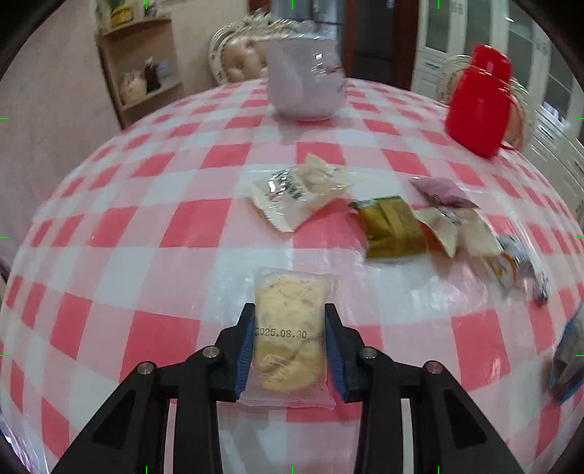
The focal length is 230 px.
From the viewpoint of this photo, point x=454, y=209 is 14.4 cm away.
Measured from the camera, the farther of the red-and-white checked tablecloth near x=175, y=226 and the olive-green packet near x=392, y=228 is the red-and-white checked tablecloth.
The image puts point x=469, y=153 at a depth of 27.5 cm.
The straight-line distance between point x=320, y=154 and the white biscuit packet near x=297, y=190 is 9.1 cm.
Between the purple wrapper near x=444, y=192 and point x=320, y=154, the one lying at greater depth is point x=320, y=154.
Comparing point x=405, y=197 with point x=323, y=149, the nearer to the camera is point x=405, y=197.
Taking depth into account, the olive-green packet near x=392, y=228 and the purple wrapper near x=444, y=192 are 7.9 cm apart.
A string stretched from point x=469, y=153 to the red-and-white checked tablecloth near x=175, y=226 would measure 46.0 cm.
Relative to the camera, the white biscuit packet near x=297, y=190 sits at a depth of 17.2 cm.
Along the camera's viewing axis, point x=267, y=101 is 37.7 cm out.
